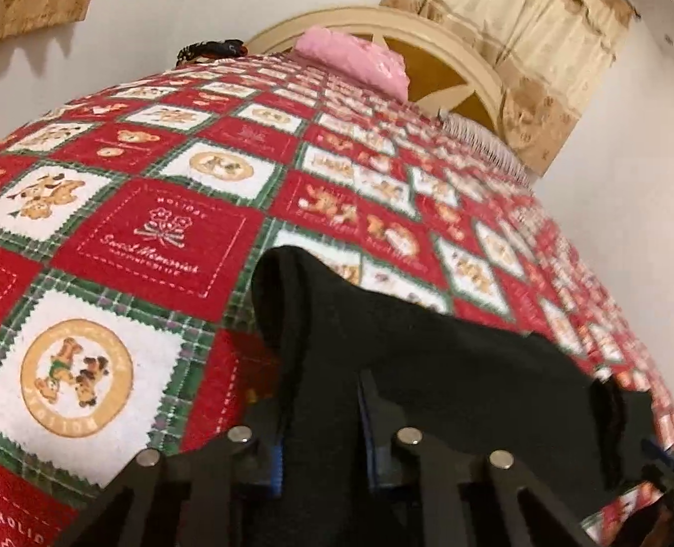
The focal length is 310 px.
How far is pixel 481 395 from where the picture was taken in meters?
0.15

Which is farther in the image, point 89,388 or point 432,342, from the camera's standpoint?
point 432,342

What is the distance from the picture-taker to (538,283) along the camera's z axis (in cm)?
37.3

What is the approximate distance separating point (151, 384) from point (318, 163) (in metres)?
0.27

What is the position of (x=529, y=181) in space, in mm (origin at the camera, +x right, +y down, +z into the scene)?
(1337, -665, 1763)

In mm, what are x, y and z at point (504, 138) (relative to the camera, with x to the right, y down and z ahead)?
(1045, -862, 1577)

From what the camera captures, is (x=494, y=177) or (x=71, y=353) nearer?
(x=71, y=353)

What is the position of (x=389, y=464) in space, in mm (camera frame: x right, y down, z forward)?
(14, 50, 68)

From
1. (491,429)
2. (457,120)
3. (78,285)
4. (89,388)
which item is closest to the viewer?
(89,388)

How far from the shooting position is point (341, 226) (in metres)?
0.23

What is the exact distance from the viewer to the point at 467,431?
0.14 metres

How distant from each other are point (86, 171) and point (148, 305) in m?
0.13

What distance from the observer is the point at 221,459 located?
0.06 m

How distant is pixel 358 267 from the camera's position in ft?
0.66

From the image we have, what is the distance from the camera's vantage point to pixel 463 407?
14.5 centimetres

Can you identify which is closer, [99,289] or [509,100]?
[99,289]

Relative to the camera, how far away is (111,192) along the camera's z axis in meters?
0.15

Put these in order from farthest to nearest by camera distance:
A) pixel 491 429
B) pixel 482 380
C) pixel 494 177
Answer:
pixel 494 177 > pixel 482 380 > pixel 491 429

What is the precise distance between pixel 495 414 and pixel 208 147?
0.30 m

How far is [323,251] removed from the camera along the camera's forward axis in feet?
0.65

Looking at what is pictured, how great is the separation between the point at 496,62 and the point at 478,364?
1.99m

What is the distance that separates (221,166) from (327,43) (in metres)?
1.26

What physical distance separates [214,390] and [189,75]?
56.5cm
